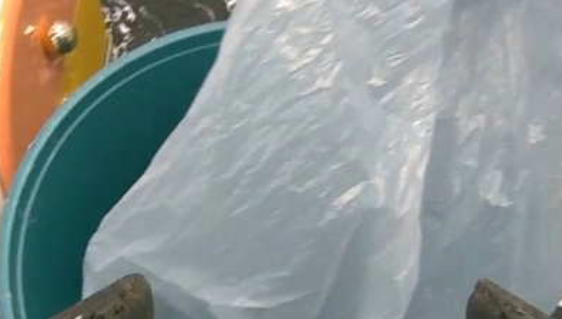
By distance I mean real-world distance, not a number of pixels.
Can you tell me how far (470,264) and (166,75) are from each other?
195 mm

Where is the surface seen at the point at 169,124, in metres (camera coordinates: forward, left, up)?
(0.363, 0.063, 0.019)

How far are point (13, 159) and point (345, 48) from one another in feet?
0.797

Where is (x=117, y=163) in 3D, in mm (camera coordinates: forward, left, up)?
(347, 89, -3)

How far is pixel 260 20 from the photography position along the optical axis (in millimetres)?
188

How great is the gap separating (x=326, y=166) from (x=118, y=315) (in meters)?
0.085

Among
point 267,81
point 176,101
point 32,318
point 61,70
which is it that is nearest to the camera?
point 267,81

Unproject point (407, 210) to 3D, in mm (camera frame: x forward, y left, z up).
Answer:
(187, -39, -15)

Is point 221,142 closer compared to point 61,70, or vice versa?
point 221,142

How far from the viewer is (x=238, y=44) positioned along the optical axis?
18.8cm

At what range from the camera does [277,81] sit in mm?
187

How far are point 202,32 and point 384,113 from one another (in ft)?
0.539

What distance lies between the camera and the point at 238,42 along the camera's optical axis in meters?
0.188

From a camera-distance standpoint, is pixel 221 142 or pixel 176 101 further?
pixel 176 101

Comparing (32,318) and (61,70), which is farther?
(61,70)

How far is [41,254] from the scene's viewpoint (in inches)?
11.30

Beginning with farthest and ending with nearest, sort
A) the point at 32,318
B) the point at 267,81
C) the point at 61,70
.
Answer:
the point at 61,70, the point at 32,318, the point at 267,81

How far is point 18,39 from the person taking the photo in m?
0.364

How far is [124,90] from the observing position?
0.325 m

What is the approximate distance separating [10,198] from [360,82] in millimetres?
172

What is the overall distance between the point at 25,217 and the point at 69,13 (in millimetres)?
213

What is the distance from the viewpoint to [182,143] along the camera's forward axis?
188mm

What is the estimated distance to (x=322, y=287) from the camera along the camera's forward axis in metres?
0.193
